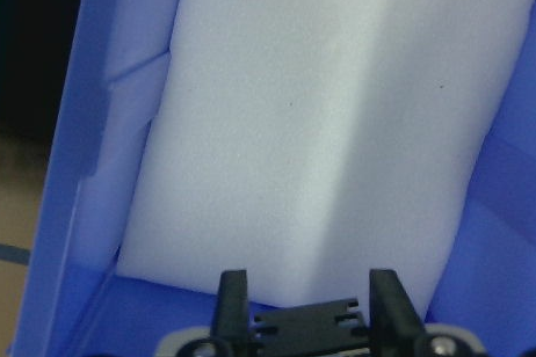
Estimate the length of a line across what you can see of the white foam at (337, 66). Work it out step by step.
Physical size ≈ 17.0 cm
Edges: (175, 27), (497, 105)
Size in the image = √((497 − 175)² + (105 − 27)²) = 331 px
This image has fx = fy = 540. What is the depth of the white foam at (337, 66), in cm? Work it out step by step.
Depth = focal length × physical size ÷ size in the image = 540 × 17.0 ÷ 331 = 27.7 cm
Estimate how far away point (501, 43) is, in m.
0.274
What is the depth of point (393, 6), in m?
0.270
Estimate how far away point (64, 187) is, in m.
0.171
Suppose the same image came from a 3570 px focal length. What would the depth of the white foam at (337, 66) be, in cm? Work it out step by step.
Depth = focal length × physical size ÷ size in the image = 3570 × 17.0 ÷ 331 = 183.4 cm
